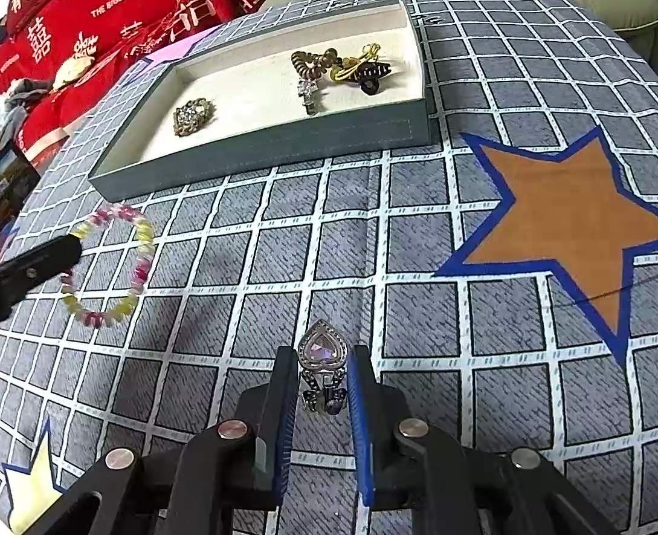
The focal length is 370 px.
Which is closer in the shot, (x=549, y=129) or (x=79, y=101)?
(x=549, y=129)

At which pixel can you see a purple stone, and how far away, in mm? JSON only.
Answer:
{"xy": [324, 355], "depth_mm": 123}

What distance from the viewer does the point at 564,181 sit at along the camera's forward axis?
180 mm

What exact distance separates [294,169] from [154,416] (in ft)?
0.59

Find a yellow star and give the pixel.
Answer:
(31, 494)

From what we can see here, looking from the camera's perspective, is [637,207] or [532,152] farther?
[532,152]

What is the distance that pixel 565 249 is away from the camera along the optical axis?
0.16 m

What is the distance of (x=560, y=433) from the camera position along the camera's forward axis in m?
0.12

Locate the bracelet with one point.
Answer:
(130,270)

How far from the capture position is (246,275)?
0.21 metres

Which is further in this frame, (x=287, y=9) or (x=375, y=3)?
(x=287, y=9)

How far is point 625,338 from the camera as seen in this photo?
0.417ft

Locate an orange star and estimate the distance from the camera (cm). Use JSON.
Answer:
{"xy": [565, 228], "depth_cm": 16.5}

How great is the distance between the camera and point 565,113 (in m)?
0.21

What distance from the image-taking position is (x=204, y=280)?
0.22 metres

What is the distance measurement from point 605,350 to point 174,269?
24.8 centimetres

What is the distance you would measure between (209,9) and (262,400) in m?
1.11

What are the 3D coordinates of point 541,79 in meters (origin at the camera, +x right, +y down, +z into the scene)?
(0.171, -0.149, 0.234)

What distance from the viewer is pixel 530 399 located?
131 millimetres

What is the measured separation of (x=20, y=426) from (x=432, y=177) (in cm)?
35.3

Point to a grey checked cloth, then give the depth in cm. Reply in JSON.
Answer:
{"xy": [511, 397], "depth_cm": 13.4}

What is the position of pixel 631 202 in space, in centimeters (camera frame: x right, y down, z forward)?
(17.4, -3.7, 15.9)
